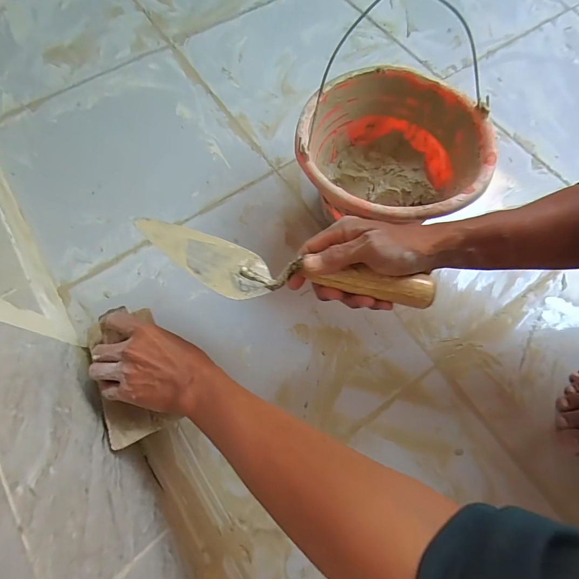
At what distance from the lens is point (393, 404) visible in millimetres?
467

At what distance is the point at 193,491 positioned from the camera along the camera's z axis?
1.430 ft

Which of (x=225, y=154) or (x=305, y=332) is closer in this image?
(x=305, y=332)

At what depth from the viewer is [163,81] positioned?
2.216 feet

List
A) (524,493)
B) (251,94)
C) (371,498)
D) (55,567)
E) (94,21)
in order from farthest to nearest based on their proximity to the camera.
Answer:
1. (94,21)
2. (251,94)
3. (524,493)
4. (55,567)
5. (371,498)

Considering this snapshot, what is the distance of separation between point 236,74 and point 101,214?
0.38 meters

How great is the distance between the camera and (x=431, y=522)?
19.5cm

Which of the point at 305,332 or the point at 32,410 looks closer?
the point at 32,410

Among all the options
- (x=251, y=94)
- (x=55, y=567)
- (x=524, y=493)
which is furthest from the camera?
(x=251, y=94)

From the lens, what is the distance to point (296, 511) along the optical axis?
0.23 m

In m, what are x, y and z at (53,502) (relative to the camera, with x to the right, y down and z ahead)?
(-0.176, 0.157, 0.267)

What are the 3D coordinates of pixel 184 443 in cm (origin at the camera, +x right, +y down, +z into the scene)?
(-13.1, 19.0, 44.5)

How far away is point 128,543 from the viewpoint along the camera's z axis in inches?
12.70

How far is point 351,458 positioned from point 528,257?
0.27 meters

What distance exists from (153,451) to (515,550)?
40.1 cm

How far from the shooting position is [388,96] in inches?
18.88

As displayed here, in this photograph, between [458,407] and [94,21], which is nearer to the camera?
[458,407]

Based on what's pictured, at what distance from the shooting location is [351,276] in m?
0.33

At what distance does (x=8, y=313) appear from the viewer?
378 millimetres

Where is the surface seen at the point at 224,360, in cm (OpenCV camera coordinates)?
(-9.0, 9.6, 48.6)

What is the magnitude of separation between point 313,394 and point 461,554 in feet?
1.01

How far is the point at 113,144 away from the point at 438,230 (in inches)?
22.58

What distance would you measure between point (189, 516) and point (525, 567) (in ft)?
1.25
